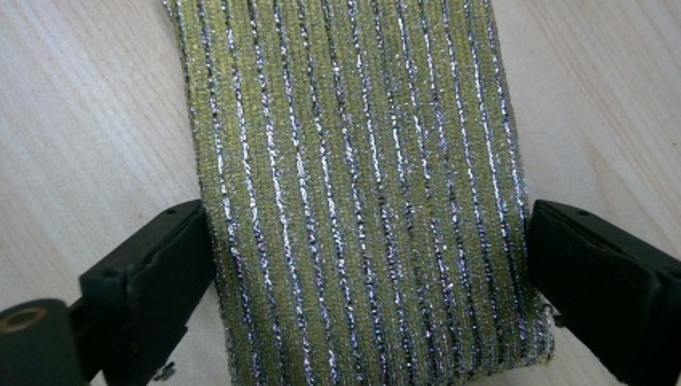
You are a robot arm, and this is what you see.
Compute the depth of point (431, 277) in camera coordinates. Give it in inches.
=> about 3.4 in
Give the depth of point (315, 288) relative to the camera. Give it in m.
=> about 0.083 m
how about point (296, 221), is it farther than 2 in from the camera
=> yes
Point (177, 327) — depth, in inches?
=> about 2.7 in
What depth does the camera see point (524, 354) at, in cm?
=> about 8.7 cm
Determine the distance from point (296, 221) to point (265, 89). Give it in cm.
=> about 3.3 cm
